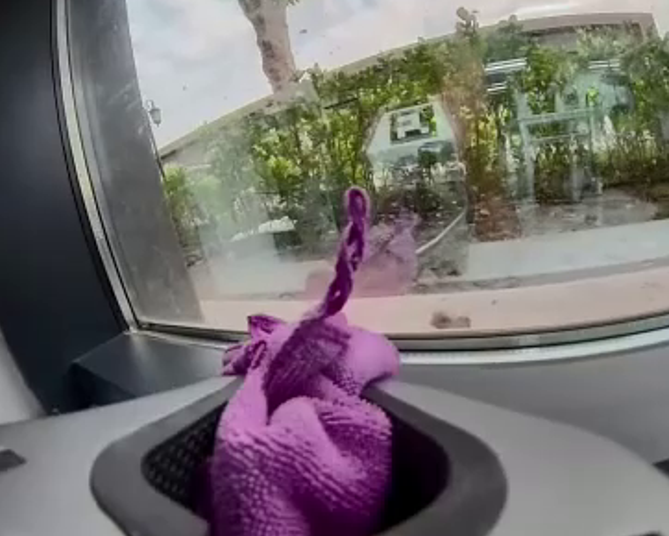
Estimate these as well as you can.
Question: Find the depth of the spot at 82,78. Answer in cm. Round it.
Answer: 18 cm

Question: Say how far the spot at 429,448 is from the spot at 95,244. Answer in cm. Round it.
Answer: 31 cm

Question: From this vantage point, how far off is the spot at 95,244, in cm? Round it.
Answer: 22 cm

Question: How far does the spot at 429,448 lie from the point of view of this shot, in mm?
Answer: 70 mm

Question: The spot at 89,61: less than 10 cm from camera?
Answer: no

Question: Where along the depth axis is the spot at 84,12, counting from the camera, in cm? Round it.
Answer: 16 cm

